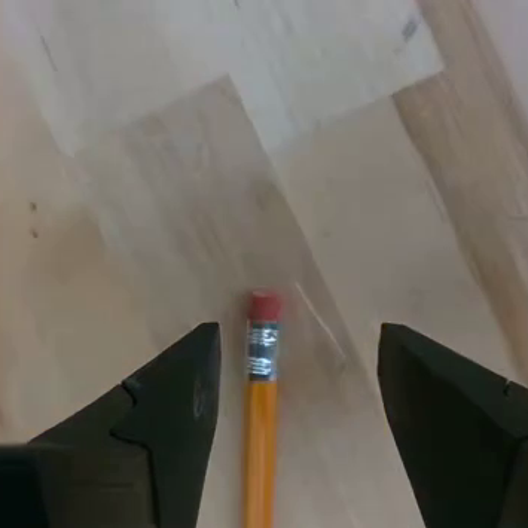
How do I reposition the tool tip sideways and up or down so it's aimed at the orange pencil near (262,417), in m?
0.010 m left, 0.019 m down.
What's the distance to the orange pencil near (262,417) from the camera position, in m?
0.115 m.
